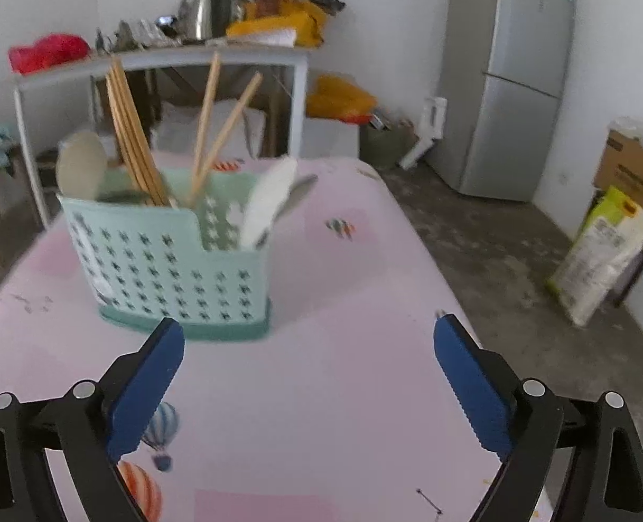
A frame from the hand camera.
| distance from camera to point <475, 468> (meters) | 0.19 |
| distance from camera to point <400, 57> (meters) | 1.70 |
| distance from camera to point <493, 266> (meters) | 1.22 |
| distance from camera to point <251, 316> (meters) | 0.27 |
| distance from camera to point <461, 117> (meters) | 1.56 |
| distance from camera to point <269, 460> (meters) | 0.20 |
